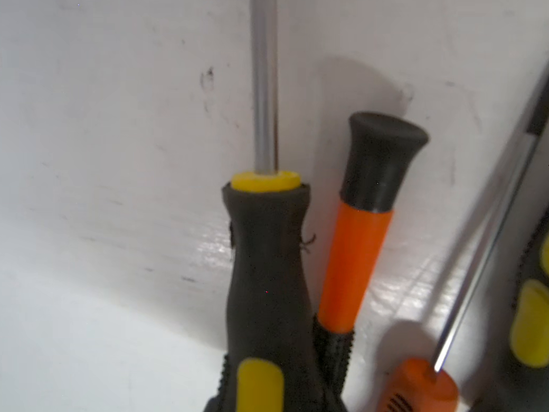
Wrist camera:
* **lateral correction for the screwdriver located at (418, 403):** right 37 millimeters
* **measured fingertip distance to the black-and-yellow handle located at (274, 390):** 24 millimeters
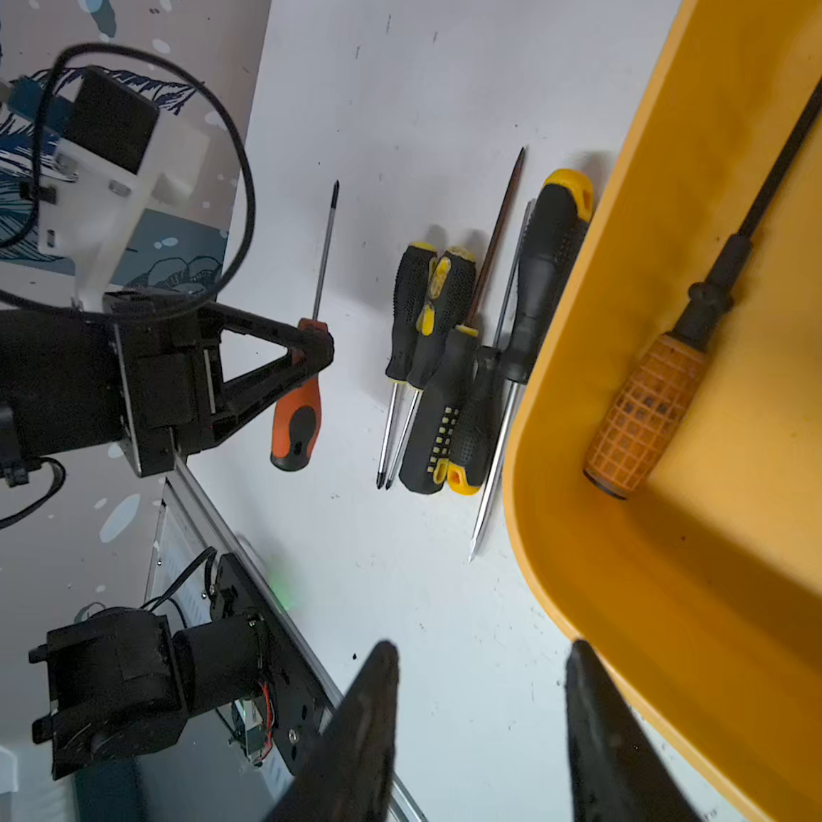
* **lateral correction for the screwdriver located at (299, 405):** left 97 millimeters
